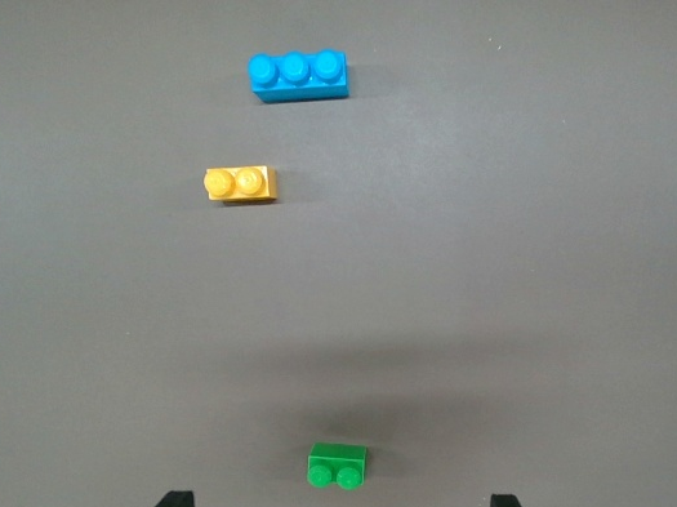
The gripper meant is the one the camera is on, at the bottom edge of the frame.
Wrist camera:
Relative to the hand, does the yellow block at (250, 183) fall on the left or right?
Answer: left
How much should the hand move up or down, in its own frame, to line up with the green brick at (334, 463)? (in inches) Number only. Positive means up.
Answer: -5.4
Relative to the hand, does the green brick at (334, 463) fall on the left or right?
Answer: left
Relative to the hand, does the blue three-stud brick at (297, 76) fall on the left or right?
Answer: left
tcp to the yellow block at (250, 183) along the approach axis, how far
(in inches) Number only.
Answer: 13.8
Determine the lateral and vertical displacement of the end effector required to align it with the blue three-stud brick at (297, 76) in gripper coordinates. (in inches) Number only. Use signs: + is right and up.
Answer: -2.6, 10.3
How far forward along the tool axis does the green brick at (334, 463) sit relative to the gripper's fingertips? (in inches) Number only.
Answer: 14.9
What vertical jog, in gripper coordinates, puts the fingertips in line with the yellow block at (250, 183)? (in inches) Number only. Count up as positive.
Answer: 6.4
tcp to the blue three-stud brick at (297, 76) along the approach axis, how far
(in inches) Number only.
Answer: 13.3
